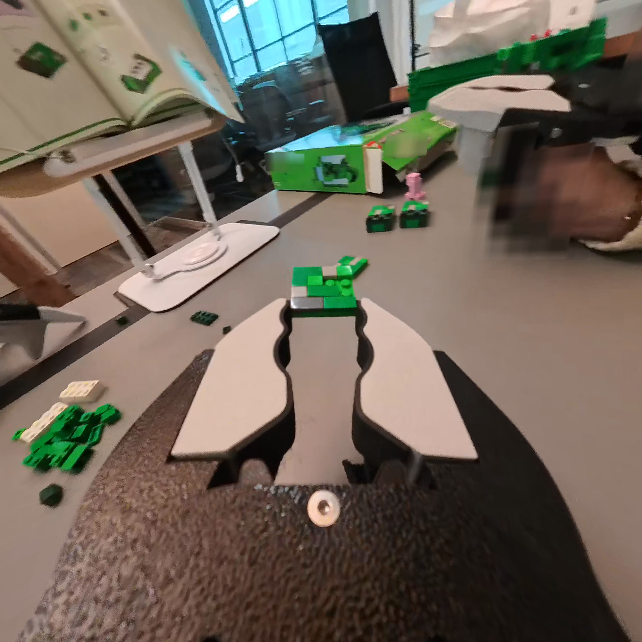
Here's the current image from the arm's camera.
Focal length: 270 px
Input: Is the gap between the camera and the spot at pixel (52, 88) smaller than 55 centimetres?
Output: yes
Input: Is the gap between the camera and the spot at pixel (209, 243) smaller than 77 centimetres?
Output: yes
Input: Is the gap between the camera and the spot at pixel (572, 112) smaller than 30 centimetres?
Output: yes
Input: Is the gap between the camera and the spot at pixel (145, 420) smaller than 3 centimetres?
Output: no
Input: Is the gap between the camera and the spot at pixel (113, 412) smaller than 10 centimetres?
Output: no
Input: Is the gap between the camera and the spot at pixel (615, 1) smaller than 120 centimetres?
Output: no
